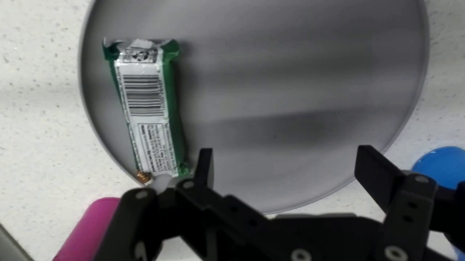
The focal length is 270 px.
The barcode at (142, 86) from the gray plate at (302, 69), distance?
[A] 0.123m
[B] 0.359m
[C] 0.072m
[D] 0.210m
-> A
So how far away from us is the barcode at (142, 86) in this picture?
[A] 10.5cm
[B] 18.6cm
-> B
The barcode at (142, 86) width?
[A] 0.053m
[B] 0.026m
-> B
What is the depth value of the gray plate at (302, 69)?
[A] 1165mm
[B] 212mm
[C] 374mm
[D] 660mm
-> B
